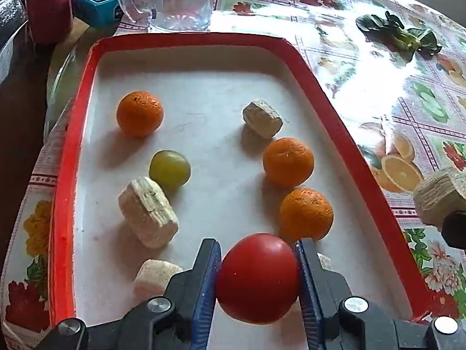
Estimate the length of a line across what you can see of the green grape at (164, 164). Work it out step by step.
Physical span ≈ 2.8 cm
Opposite edges: (154, 154), (184, 184)
Span in the image = sqrt((184 - 154)^2 + (184 - 154)^2) = 42 px
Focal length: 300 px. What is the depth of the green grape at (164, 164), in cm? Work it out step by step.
Depth = focal length * physical span / span in the image = 300 * 2.8 / 42 = 20.0 cm
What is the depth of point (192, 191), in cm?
20.6
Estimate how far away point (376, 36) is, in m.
0.457
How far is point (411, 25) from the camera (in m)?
0.520
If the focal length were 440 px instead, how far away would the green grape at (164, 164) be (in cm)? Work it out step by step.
Depth = focal length * physical span / span in the image = 440 * 2.8 / 42 = 29.3 cm
